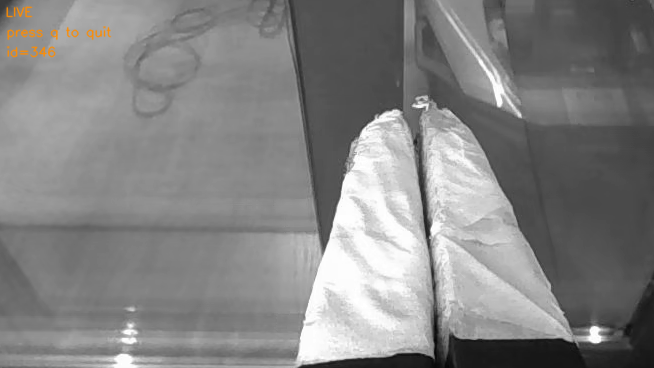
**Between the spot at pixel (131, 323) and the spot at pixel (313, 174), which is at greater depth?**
the spot at pixel (131, 323)

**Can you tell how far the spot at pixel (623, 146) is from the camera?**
64.1 centimeters

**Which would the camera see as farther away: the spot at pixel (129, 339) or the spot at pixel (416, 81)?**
the spot at pixel (129, 339)

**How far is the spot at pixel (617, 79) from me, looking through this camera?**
57.5 centimeters

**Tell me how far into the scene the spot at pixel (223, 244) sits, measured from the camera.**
77.2 centimeters

